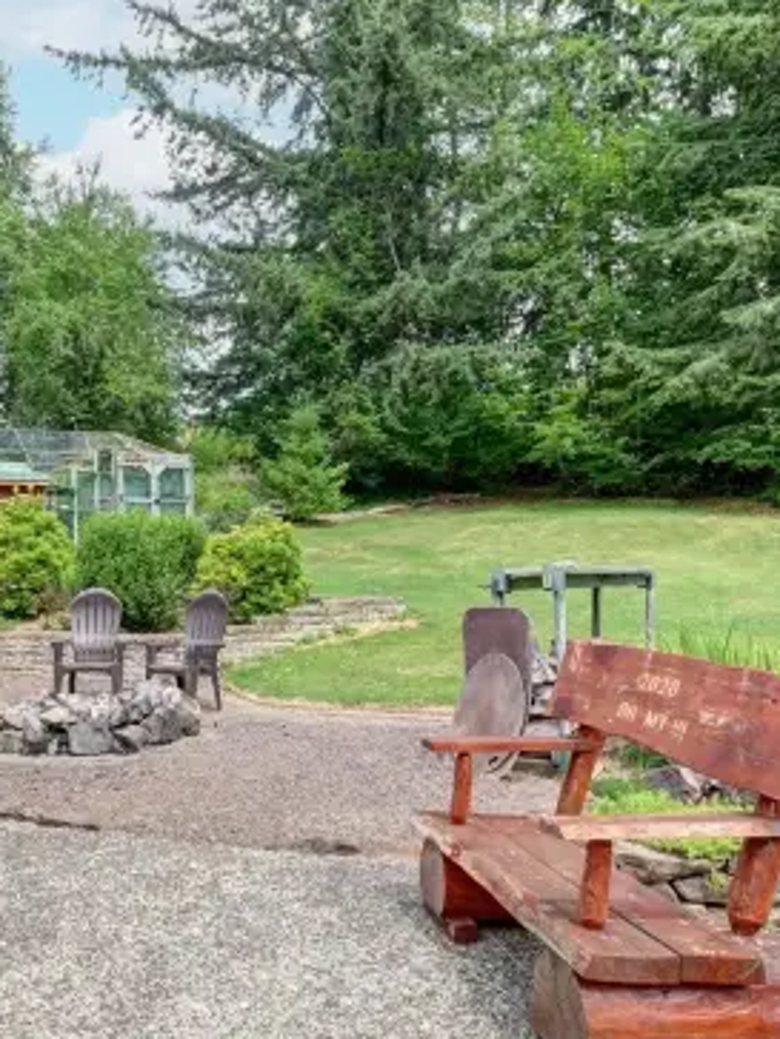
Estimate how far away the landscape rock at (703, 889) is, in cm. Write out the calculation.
Edge pixels: (670, 885), (728, 885)
Physical span ≈ 20.9 cm
Apparent span = 728 − 670 = 58 px
Focal length ≈ 960 px
Depth = focal length × physical span / apparent span = 960 × 20.9 / 58 = 345.9 cm
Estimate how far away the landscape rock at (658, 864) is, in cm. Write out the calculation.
Edge pixels: (615, 852), (709, 874)
Physical span ≈ 35.1 cm
Apparent span = √((709 − 615)² + (874 − 852)²) = 97 px
Depth = focal length × physical span / apparent span = 960 × 35.1 / 97 = 347.4 cm
